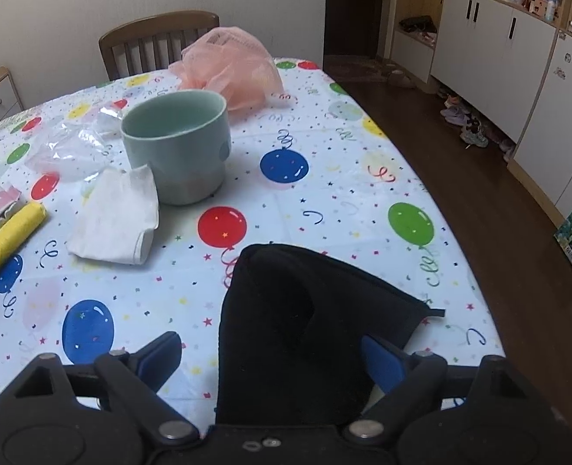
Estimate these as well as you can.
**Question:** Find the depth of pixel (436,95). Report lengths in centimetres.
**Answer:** 219.6 centimetres

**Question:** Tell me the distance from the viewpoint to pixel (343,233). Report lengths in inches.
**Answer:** 9.5 inches

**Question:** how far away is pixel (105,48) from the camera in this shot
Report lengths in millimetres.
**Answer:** 884 millimetres

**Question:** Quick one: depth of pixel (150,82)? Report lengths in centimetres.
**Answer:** 45.6 centimetres

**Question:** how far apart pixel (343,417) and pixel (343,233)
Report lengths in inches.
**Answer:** 5.3 inches

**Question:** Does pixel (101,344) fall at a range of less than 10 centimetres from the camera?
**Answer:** no

